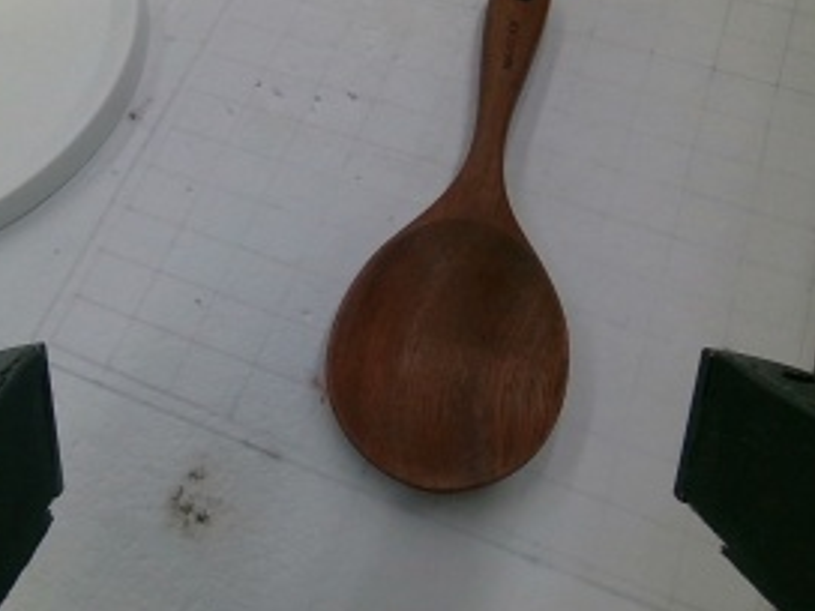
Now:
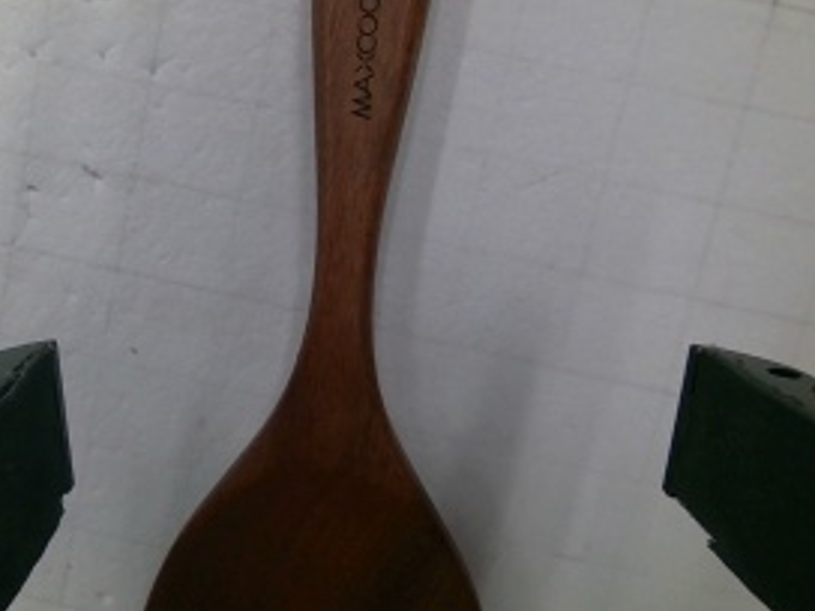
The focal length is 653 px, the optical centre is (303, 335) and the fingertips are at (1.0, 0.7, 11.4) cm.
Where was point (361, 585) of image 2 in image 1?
[486, 294]
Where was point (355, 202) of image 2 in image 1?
[499, 102]
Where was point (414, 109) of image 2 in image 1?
[531, 80]
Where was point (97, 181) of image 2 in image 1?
[354, 99]
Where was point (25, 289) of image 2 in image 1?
[302, 142]
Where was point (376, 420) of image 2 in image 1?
[503, 203]
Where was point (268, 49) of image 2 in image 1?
[454, 57]
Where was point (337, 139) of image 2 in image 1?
[492, 74]
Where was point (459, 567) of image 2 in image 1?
[550, 290]
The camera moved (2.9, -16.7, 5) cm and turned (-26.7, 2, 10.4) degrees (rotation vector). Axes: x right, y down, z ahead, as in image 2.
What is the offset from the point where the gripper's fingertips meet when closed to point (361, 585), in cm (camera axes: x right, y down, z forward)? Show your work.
In image 1: (486, 294)
Lens distortion: small
Without the rotation = (486, 294) rotated by (26.7, -2, -10.4) degrees = (447, -81)
Shift in y = -81 − 585 = -666 px
Pixels from centre = -81 − 335 = -416 px
Depth = (focal length × move down − pixels from centre × move ahead) ÷ shift = (653 × (-16.7) − (-416) × 5) ÷ (-666) = (-10905.1 − (-2080)) ÷ (-666) = -8825.1 ÷ (-666) = 13.3 cm
Right of the camera = (x − centre x) × depth ÷ focal length = (361 − 303) × 13.3 ÷ 653 = 1.2 cm
Down from the camera = (y − centre y) × depth ÷ focal length = (585 − 335) × 13.3 ÷ 653 = 5.1 cm
From the fingertips = (right, down, depth) − fingertips = (1.2, 5.1, 13.3) − (1.0, 0.7, 11.4) = (0.2, 4.4, 1.9) cm
Would closing now pinch that exact spot? no
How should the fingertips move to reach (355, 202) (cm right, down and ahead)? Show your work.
In image 1: (499, 102)
Lens distortion: small
Without the rotation = (499, 102) rotated by (26.7, -2, -10.4) degrees = (447, -391)
Shift in y = -391 − 202 = -593 px
Pixels from centre = -391 − 335 = -726 px
Depth = (focal length × move down − pixels from centre × move ahead) ÷ shift = (653 × (-16.7) − (-726) × 5) ÷ (-593) = (-10905.1 − (-3630)) ÷ (-593) = -7275.1 ÷ (-593) = 12.3 cm
Right of the camera = (x − centre x) × depth ÷ focal length = (355 − 303) × 12.3 ÷ 653 = 1.0 cm
Down from the camera = (y − centre y) × depth ÷ focal length = (202 − 335) × 12.3 ÷ 653 = -2.5 cm
From the fingertips = (right, down, depth) − fingertips = (1.0, -2.5, 12.3) − (1.0, 0.7, 11.4) = (0.0, -3.2, 0.9) cm
Would closing now pinch that exact spot? no
